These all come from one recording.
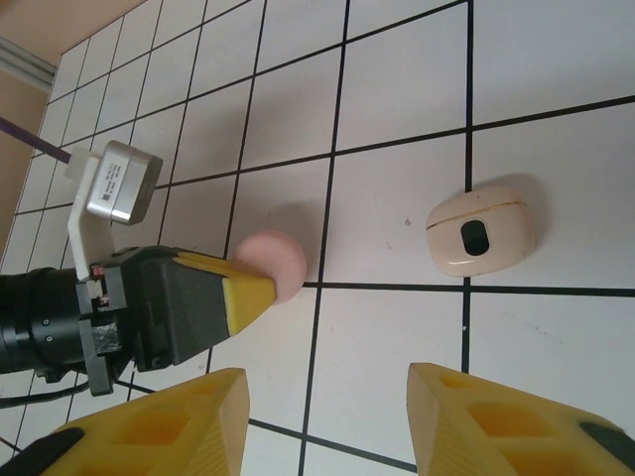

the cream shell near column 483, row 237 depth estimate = 20.1 cm
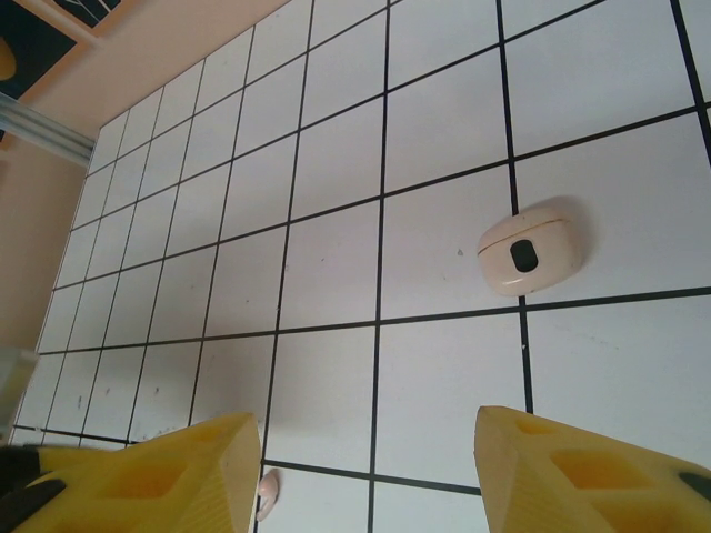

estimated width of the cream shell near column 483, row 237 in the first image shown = 5.2 cm
